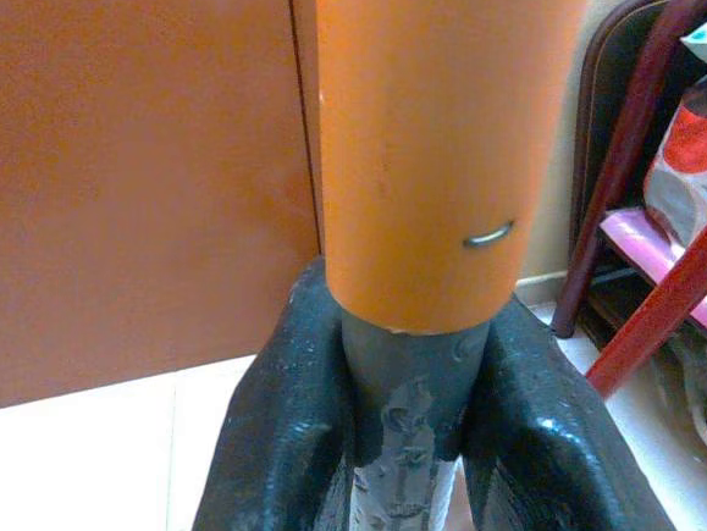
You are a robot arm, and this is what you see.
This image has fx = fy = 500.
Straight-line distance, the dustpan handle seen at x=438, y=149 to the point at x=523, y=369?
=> Best guess: 0.030 m.
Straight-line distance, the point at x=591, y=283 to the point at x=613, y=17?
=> Best guess: 0.489 m.
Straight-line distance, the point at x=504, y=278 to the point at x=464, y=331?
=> Best guess: 0.008 m.
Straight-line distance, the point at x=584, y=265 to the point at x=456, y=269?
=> Best guess: 0.983 m.
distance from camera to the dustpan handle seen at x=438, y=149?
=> 0.057 m from the camera.
